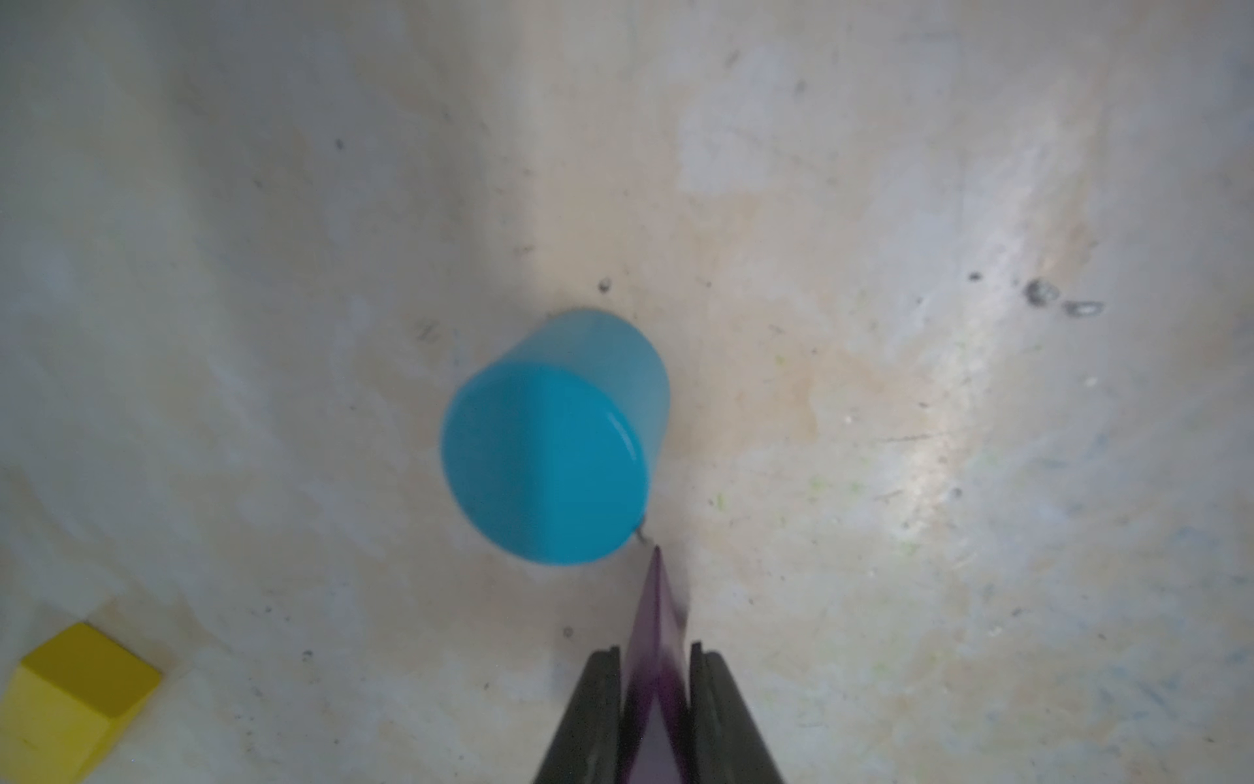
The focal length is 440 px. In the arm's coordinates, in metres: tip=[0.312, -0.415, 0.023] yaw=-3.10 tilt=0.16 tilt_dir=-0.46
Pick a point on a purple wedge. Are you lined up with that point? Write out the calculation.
Purple wedge: at (658, 611)
Going straight down, the gripper lands at: (647, 633)
Error right in the image ≈ 0.004 m
Error up in the image ≈ 0.016 m
Image right, in the arm's axes = (cos(yaw), sin(yaw)) = (cos(-3.10), sin(-3.10)) = (-0.999, -0.042)
Image up, in the arm's axes = (-sin(yaw), cos(yaw)) = (0.042, -0.999)
Move = error right × image right + error up × image up = 0.004 × (-0.999, -0.042) + 0.016 × (0.042, -0.999) = (-0.003, -0.016) m
Goal = tip + move = (0.312, -0.415) + (-0.003, -0.016) = (0.309, -0.431) m
Length of the move = √((-0.003)² + (-0.016)²) = 0.016 m
Lined up (within 0.02 m)? 0.016 < 0.02, so yes
